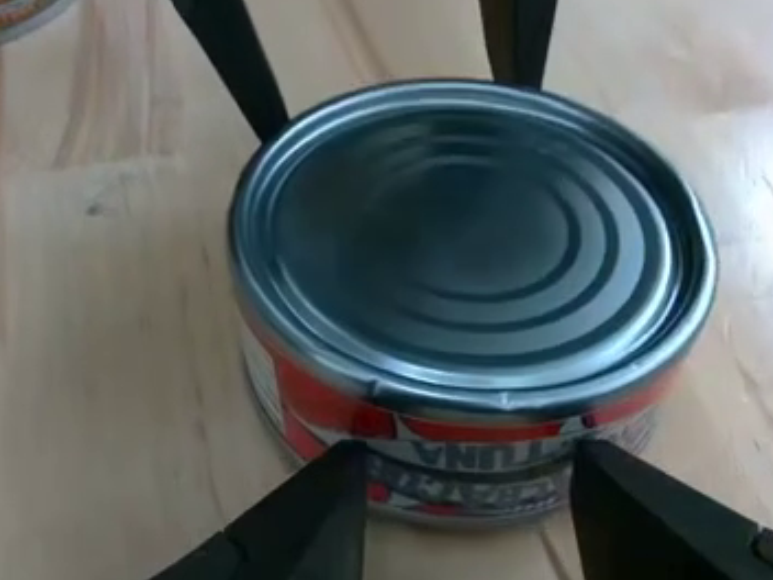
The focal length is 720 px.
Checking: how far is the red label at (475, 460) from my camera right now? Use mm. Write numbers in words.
one hundred five millimetres

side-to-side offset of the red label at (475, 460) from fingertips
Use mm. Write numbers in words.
two millimetres to the left

